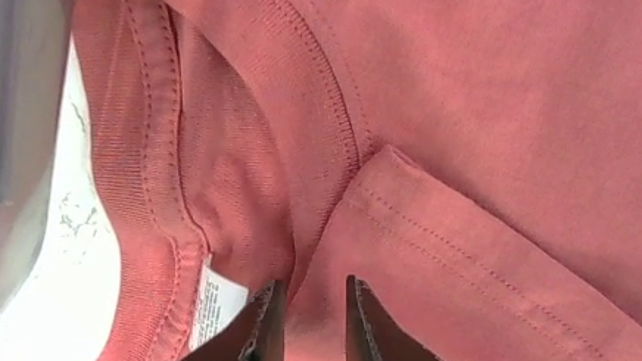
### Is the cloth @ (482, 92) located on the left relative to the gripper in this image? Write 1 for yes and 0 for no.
0

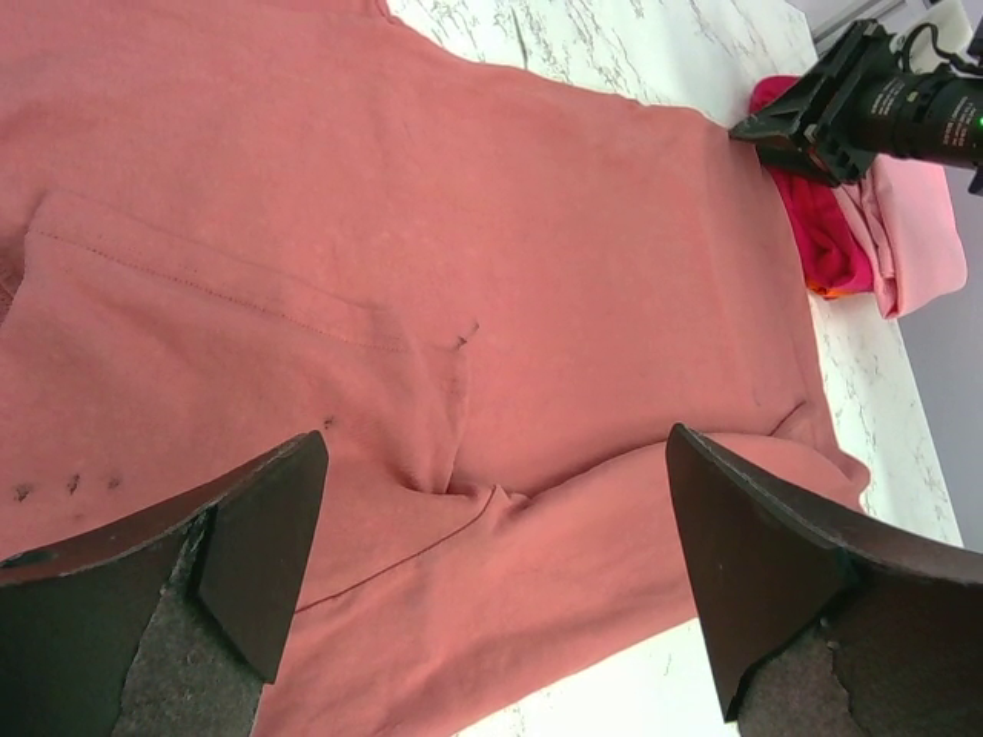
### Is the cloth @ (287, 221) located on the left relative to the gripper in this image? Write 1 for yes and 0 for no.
1

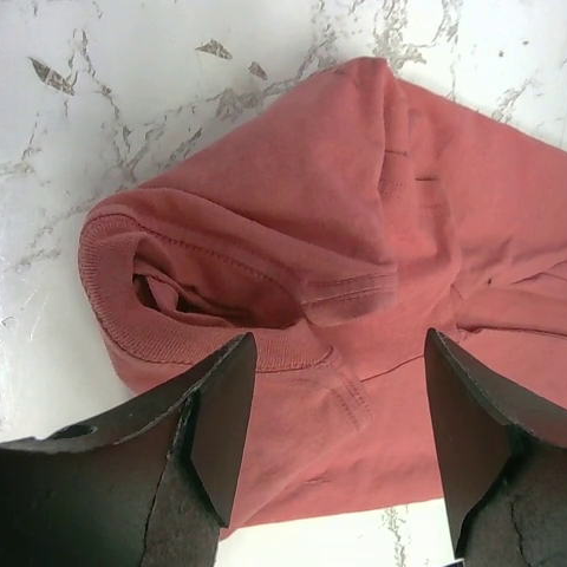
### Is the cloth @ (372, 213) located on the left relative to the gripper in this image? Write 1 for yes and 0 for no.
0

